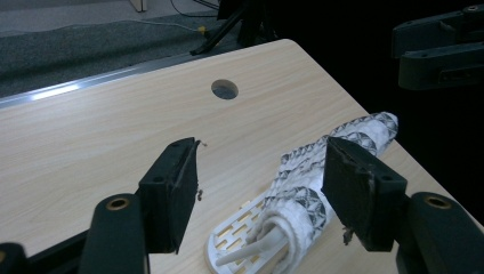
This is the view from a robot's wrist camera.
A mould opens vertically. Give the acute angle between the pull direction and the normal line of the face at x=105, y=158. 0 degrees.
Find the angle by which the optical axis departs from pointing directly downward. 37 degrees.
